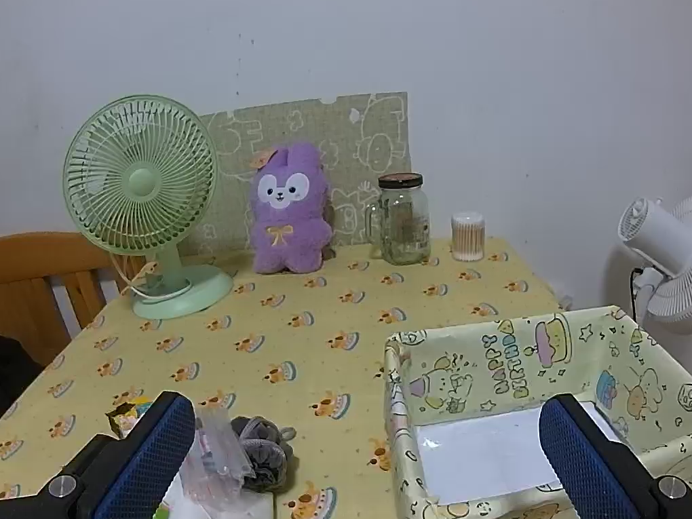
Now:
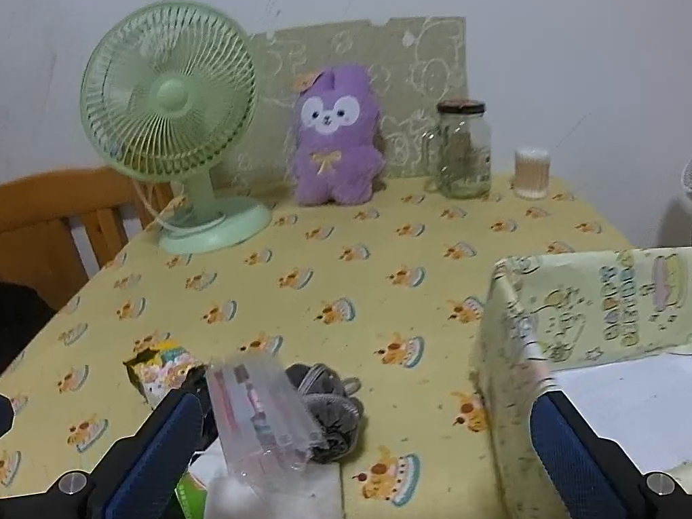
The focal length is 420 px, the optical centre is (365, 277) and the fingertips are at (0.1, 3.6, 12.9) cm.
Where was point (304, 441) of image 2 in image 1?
[238, 472]
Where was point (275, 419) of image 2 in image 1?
[219, 457]
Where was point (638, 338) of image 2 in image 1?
[529, 390]
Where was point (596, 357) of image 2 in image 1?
[490, 408]
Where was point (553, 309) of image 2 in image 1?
[443, 371]
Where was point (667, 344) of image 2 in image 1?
[561, 394]
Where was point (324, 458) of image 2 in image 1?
[259, 487]
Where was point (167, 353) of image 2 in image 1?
[141, 406]
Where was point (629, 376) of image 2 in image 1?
[524, 423]
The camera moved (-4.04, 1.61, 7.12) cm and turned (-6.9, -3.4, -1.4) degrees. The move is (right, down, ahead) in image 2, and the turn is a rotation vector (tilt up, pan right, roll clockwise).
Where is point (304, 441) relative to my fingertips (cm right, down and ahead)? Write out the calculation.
Match in image 1: (238, 472)
Lens distortion: too large to triangulate
Depth by eye ≈ 17.9 cm
Right of the camera ≈ -2.8 cm
Down from the camera ≈ 7.5 cm
Offset = (right, down, depth) - fingertips = (-2.8, 7.5, 17.9) - (0.1, 3.6, 12.9) = (-2.9, 3.9, 5.0) cm
Between the fingers? no
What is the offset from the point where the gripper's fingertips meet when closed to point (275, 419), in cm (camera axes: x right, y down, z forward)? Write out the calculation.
Match in image 1: (219, 457)
Lens distortion: too large to triangulate
Depth by eye ≈ 19.2 cm
Right of the camera ≈ -4.4 cm
Down from the camera ≈ 6.9 cm
Offset = (right, down, depth) - fingertips = (-4.4, 6.9, 19.2) - (0.1, 3.6, 12.9) = (-4.5, 3.3, 6.3) cm
Between the fingers? no
